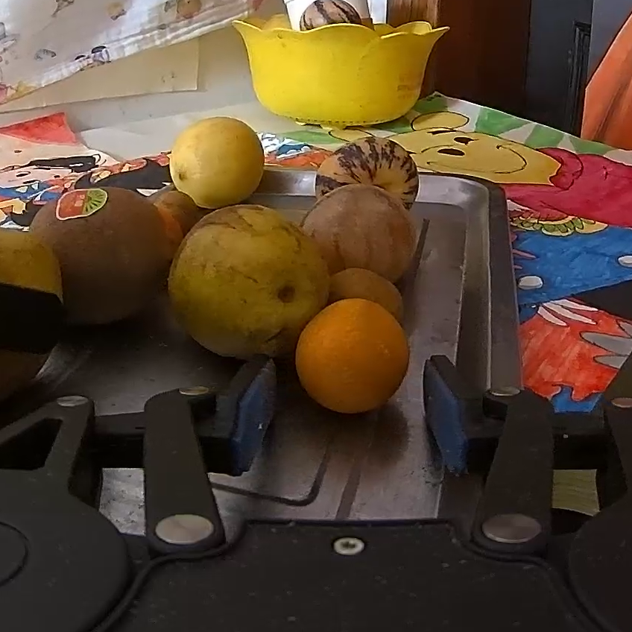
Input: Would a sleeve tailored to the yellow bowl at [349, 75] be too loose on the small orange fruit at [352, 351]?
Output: yes
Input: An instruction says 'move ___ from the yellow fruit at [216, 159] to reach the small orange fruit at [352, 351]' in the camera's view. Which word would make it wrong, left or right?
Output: left
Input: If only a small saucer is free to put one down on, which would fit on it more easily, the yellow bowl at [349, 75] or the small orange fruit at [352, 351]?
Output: the small orange fruit
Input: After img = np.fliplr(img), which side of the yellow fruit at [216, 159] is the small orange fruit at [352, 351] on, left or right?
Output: left
